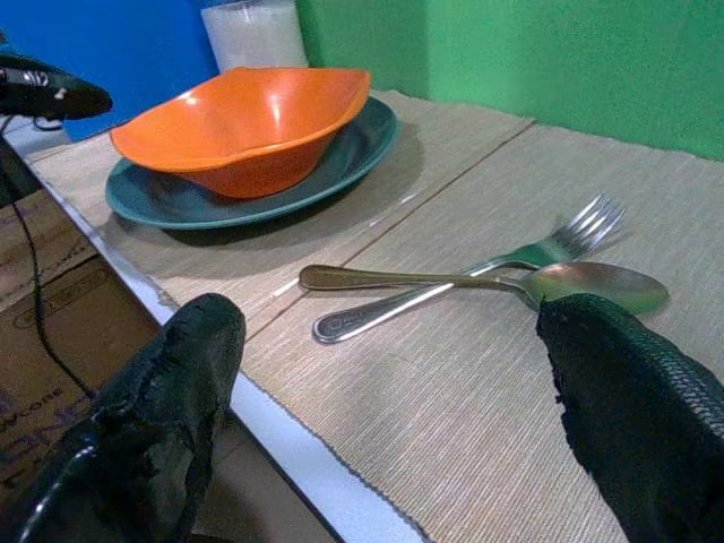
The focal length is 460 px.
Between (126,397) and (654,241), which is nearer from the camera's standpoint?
(126,397)

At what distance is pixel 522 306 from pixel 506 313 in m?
0.010

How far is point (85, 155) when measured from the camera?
51.5 cm

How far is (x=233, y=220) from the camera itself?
10.82 inches

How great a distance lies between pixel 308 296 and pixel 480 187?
0.151 m

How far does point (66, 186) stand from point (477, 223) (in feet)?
1.351

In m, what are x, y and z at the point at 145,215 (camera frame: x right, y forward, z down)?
(-0.151, 0.319, -0.036)

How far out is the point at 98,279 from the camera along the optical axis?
67.8 centimetres

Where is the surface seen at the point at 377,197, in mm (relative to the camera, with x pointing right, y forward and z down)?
(11, 334, -51)

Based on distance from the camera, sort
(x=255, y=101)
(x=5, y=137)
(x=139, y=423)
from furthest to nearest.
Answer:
(x=5, y=137), (x=255, y=101), (x=139, y=423)

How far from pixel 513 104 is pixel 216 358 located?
39.2cm

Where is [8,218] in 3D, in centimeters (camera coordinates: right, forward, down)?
(-61.7, 79.5, -8.4)

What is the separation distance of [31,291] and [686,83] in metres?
0.766

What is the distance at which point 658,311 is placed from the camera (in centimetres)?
22.4

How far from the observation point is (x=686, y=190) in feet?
0.960

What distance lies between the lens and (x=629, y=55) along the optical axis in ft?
1.045

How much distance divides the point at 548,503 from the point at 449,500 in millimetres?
35

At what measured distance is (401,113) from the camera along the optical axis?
0.446m

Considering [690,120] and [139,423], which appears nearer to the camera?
[139,423]

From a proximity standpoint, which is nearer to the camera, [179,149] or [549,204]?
[549,204]

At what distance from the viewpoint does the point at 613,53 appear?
32.5 centimetres

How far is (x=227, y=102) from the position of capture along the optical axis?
1.355ft

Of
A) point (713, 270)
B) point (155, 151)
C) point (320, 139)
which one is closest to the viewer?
point (713, 270)
